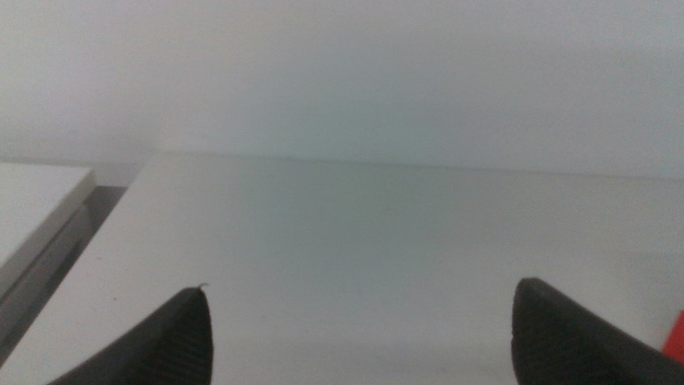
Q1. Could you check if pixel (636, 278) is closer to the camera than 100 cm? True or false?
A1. true

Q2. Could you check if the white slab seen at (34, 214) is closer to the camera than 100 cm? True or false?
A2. true

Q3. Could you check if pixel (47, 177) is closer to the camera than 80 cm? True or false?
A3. true

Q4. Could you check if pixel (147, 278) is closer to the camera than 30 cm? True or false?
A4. false

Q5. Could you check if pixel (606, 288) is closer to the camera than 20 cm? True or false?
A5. false

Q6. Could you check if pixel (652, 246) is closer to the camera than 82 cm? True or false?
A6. true

